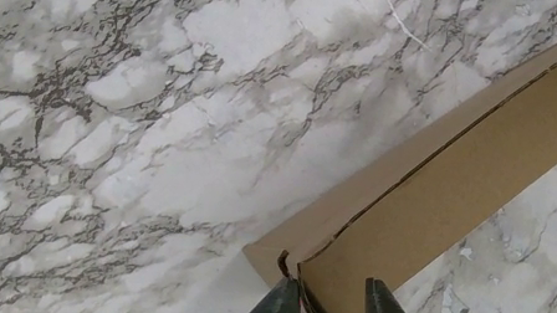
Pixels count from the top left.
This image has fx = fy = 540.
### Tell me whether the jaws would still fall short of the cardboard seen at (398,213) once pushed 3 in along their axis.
nope

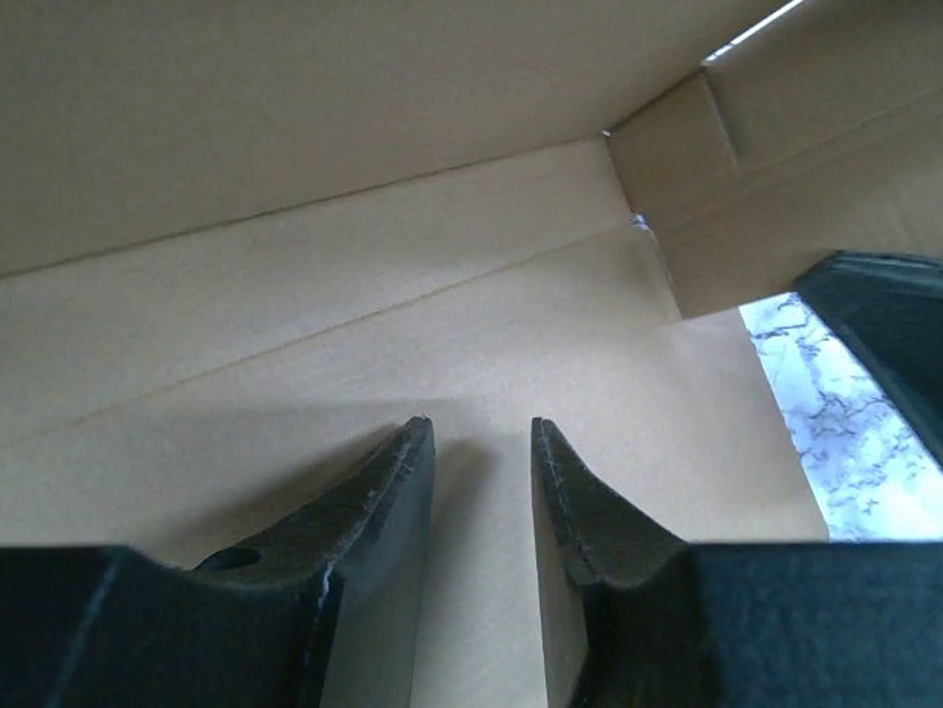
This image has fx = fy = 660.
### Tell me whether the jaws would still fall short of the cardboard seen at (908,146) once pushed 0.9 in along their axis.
yep

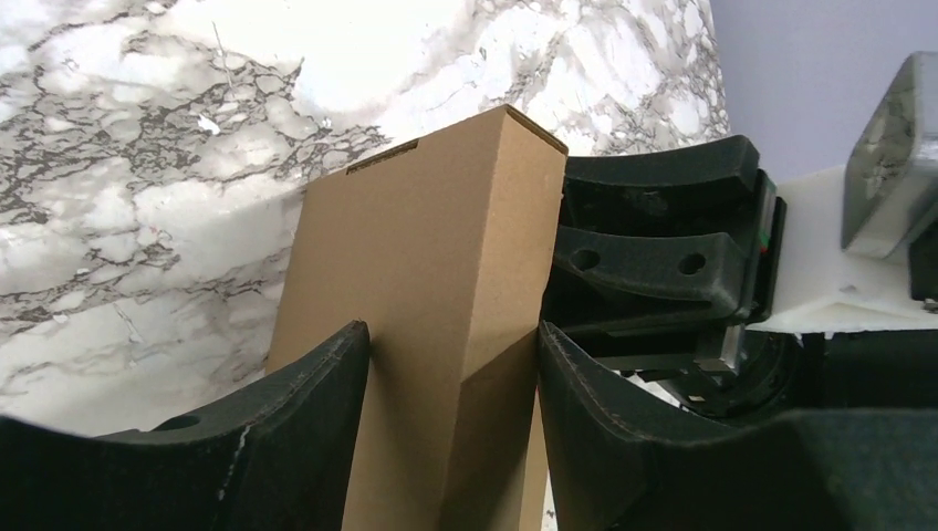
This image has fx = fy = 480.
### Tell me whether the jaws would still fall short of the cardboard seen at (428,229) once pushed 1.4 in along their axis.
nope

